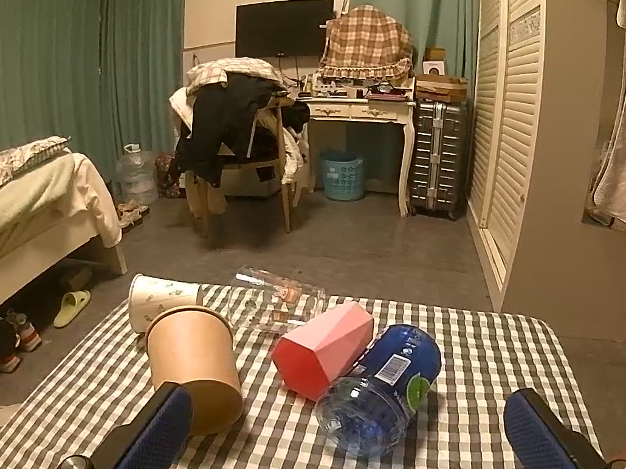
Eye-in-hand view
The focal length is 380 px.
With pixel rows counted downward from the top edge, which has the smaller row number, the white printed paper cup near 152,294 or the blue bottle near 368,409?

the white printed paper cup

Working rightmost-first in the camera view, which should be grasped before the other, the blue bottle near 368,409 or the brown paper cup near 189,341?

the blue bottle

If the photo were read like a map with north at the top, which of the white printed paper cup near 152,294 or the blue bottle near 368,409 would be further north?

the white printed paper cup

Shifting my gaze from the blue bottle near 368,409 to the white printed paper cup near 152,294 in this shot, do my eyes move right or left?

left

If the brown paper cup near 189,341 were pushed sideways toward the image's nearest edge, would it go left or right?

left

